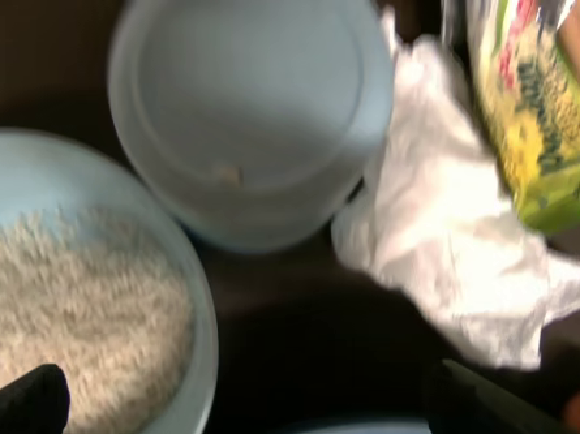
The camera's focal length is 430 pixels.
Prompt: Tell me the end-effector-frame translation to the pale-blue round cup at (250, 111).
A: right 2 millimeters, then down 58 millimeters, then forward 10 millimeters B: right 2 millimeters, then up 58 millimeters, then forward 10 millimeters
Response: B

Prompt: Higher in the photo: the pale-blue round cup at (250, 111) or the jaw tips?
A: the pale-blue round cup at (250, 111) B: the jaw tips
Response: A

